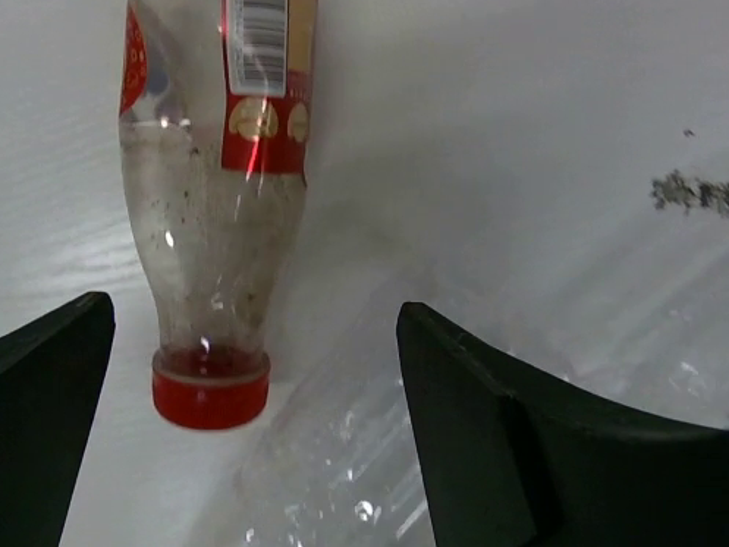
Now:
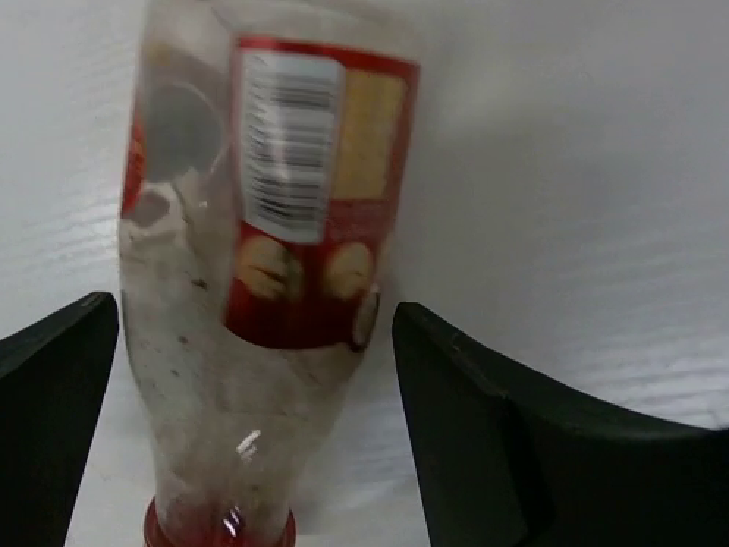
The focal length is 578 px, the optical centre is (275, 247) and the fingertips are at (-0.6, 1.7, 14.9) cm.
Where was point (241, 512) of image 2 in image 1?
[235, 323]
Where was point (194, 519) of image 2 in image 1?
[194, 339]
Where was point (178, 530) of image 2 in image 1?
[181, 349]
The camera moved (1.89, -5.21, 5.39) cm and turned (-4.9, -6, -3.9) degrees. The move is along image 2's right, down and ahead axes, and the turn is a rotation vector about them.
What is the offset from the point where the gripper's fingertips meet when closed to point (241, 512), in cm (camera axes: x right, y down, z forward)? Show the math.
Same point in image 1: (235, 323)
Lens distortion: small
With the camera's turn undone = (235, 323) rotated by (4.9, 6, 3.9) degrees = (292, 272)
Parallax in y = 272 - 512 = -240 px
Pixels from centre = 272 - 247 = 25 px
Depth = (focal length * move down - pixels from centre * move ahead) / parallax = (578 * (-5.21) - 25 * 5.39) / (-240) = (-3011.38 - 134.75) / (-240) = -3146.13 / (-240) = 13.1 cm
Right of the camera = (x - centre x) * depth / focal length = (241 - 275) * 13.1 / 578 = -0.8 cm
Down from the camera = (y - centre y) * depth / focal length = (512 - 247) * 13.1 / 578 = 6.0 cm
Offset = (right, down, depth) - fingertips = (-0.8, 6.0, 13.1) - (-0.6, 1.7, 14.9) = (-0.2, 4.3, -1.8) cm
Would the fingertips close on that exact spot? maybe
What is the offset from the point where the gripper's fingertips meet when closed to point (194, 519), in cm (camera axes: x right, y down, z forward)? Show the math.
Same point in image 1: (194, 339)
Lens distortion: small
With the camera's turn undone = (194, 339) rotated by (4.9, 6, 3.9) degrees = (251, 285)
Parallax in y = 285 - 519 = -234 px
Pixels from centre = 285 - 247 = 38 px
Depth = (focal length * move down - pixels from centre * move ahead) / parallax = (578 * (-5.21) - 38 * 5.39) / (-234) = (-3011.38 - 204.82) / (-234) = -3216.2 / (-234) = 13.7 cm
Right of the camera = (x - centre x) * depth / focal length = (194 - 275) * 13.7 / 578 = -1.9 cm
Down from the camera = (y - centre y) * depth / focal length = (519 - 247) * 13.7 / 578 = 6.4 cm
Offset = (right, down, depth) - fingertips = (-1.9, 6.4, 13.7) - (-0.6, 1.7, 14.9) = (-1.3, 4.7, -1.2) cm
Would the fingertips close on that exact spot? no
